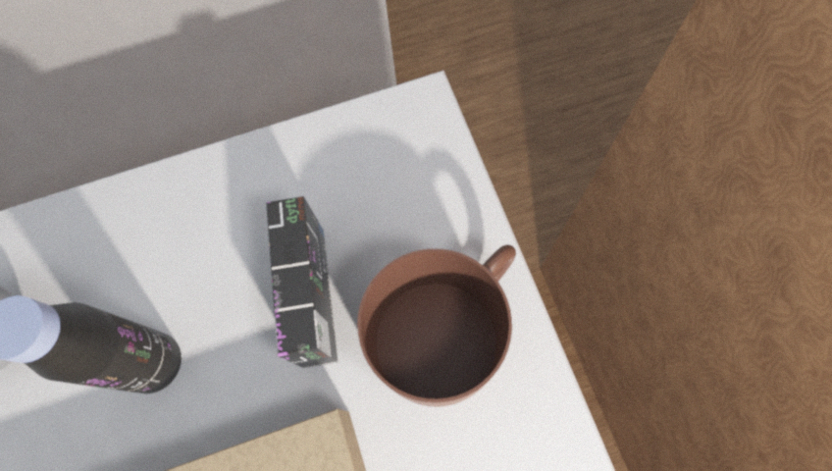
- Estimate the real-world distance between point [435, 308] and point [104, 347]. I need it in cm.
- 20cm.
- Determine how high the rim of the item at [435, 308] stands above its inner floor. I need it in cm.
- 7cm.
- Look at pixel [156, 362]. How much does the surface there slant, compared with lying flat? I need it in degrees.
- 90 deg.
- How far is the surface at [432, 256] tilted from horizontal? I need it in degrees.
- 89 deg.
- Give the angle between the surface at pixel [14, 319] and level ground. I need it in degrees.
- 0 deg.
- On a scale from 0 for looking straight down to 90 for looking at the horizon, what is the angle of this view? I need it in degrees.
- 20 deg.
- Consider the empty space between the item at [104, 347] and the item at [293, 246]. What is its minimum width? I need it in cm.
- 8cm.
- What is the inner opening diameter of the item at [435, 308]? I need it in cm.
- 8cm.
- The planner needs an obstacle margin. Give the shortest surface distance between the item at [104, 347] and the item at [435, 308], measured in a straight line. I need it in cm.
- 13cm.
